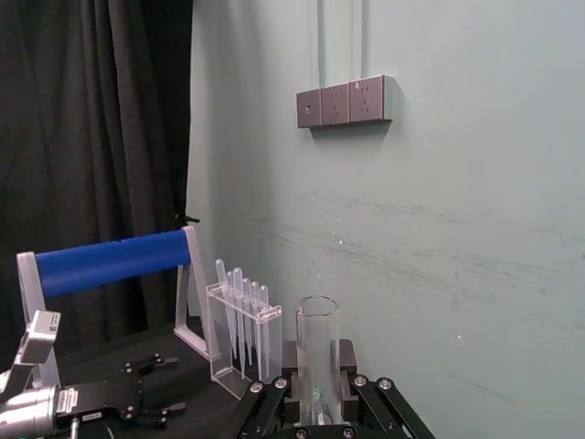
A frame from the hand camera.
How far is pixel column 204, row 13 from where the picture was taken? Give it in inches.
I'd say 50 inches.
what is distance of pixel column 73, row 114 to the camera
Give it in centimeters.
Roughly 105 centimeters from the viewpoint.
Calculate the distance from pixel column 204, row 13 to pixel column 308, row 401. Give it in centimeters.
roughly 143 centimeters
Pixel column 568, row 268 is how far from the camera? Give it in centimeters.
56 centimeters, roughly.
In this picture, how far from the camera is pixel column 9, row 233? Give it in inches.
42 inches, roughly.
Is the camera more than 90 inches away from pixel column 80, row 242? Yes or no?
No.
